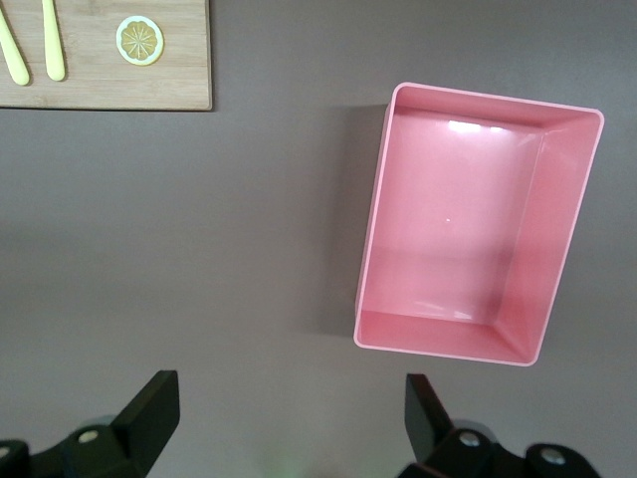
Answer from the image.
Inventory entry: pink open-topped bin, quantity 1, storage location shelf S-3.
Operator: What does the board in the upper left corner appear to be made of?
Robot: The board appears to be made of wood.
Operator: Is the surface at (4,349) less than 1.2 m from the camera? Return a boolean.
Robot: true
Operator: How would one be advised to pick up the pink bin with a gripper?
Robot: It is advisable to grasp the bin by one of its upright walls at the rim and to lift it steadily while keeping it level.
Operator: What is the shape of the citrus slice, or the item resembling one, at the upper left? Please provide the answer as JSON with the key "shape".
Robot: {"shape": "round"}
Operator: Can you tell how far the surface at (408,323) is from the camera? Answer in m. Just the number.
Robot: 0.566
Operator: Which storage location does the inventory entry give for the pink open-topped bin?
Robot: The inventory entry gives the storage location as shelf S-3.
